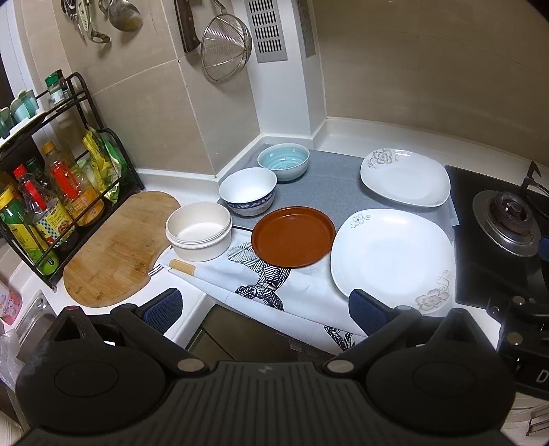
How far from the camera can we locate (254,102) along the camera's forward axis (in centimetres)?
63.0

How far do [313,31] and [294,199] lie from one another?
1.512 feet

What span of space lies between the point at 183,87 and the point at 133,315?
1.540ft

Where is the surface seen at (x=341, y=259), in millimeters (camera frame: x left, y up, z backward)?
(-111, -46, -387)

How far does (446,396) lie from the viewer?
39 mm

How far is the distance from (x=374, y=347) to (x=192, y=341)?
404 millimetres

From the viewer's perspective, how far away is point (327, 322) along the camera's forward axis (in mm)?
336

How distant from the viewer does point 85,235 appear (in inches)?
21.80

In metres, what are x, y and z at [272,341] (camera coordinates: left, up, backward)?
(-0.006, -0.210, -0.452)

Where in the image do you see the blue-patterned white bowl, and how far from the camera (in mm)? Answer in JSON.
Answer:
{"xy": [247, 192], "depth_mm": 540}

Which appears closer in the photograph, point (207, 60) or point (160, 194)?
point (207, 60)

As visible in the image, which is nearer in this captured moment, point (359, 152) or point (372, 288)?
point (372, 288)

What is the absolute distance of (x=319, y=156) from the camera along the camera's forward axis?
25.13 inches

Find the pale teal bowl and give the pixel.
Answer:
(283, 161)

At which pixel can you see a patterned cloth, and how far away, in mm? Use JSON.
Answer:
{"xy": [267, 285], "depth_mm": 391}

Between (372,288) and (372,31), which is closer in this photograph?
(372,288)

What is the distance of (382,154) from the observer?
56.6cm

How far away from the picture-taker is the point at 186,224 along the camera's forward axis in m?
0.489

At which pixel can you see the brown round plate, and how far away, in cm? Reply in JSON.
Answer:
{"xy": [293, 237], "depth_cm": 46.1}

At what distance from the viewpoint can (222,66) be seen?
1.448 feet

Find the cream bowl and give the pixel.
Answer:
(199, 232)

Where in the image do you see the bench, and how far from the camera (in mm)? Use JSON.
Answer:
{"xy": [342, 141], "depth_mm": 693}

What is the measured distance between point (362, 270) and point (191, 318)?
0.285 meters
